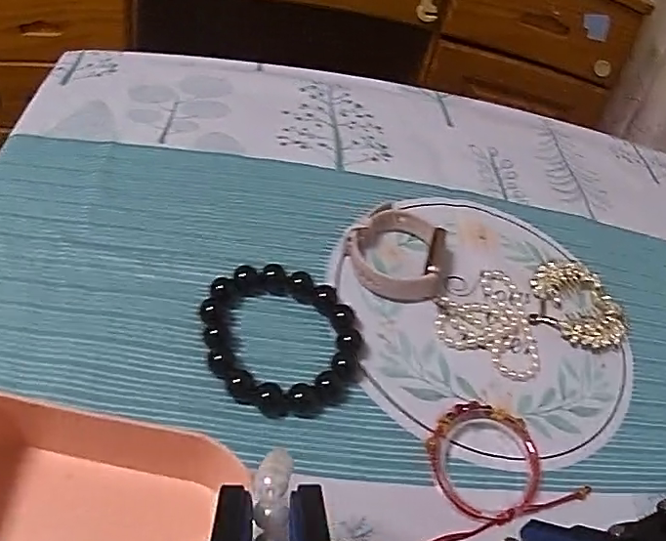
Operator: Depth-wise, point (514, 63) or point (530, 473): which comes first?
Robot: Point (530, 473).
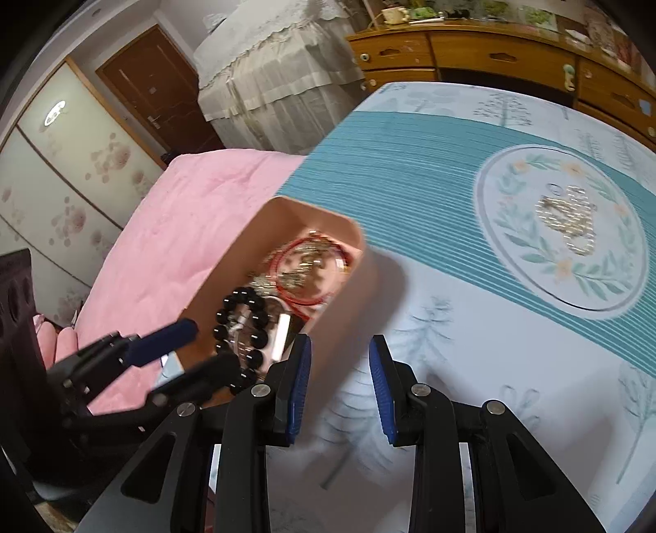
Operator: Depth-wise, point (500, 404) or point (305, 82): which comes first?
Robot: Point (500, 404).
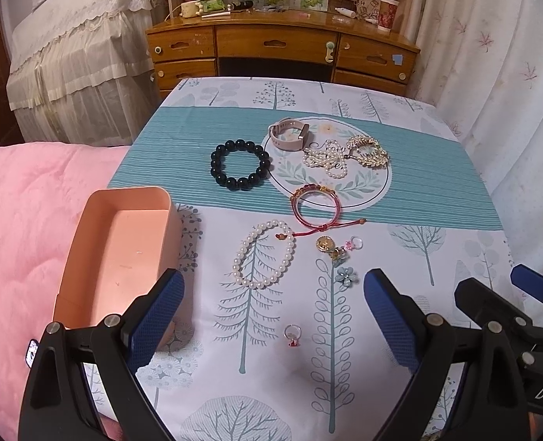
Operator: Depth-wise, point (292, 395) or point (418, 40): which comes first?
Robot: Point (292, 395).
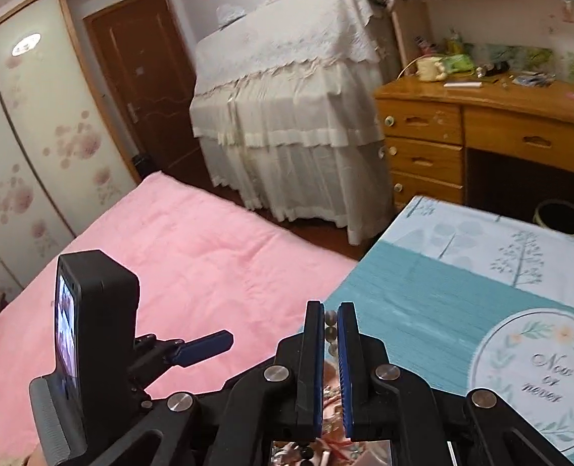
Operator: Depth-wise, point (273, 375) or point (317, 247): which comes first?
Robot: Point (273, 375).
